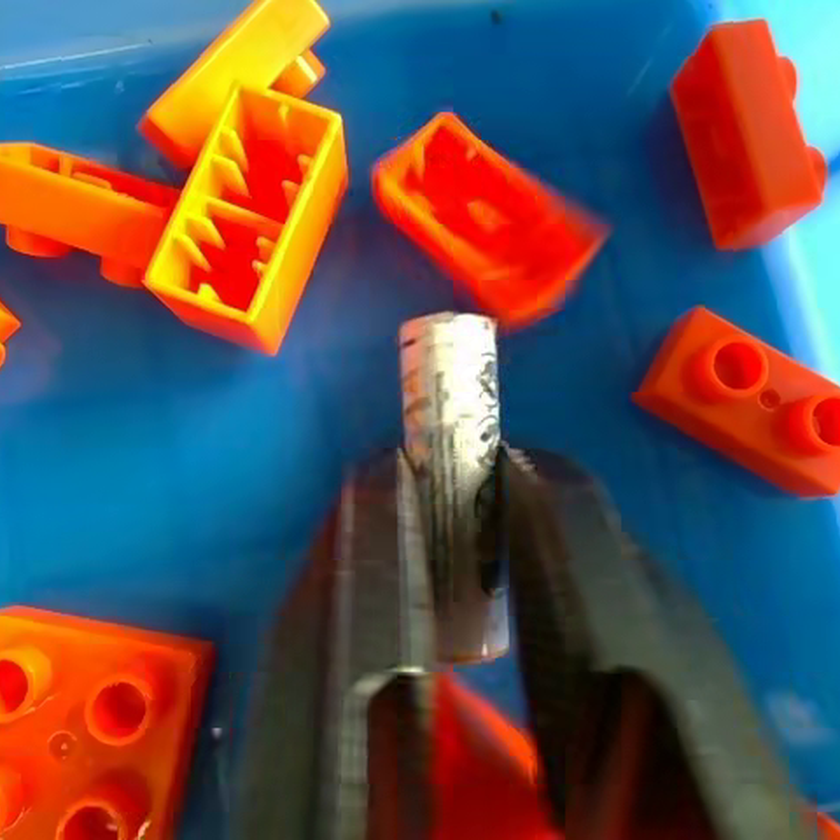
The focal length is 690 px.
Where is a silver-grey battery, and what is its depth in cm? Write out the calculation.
Position in the image: (450, 350)
Edge pixels: (446, 313), (463, 661)
Size in the image = sqrt((463 - 446)^2 + (661 - 313)^2) = 348 px
Real size: about 4.8 cm
Distance from the camera = focal length * real size / size in the image = 690 * 4.8 / 348 = 9.5 cm
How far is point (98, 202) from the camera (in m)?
0.101
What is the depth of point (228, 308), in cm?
9.8
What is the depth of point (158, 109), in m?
0.107
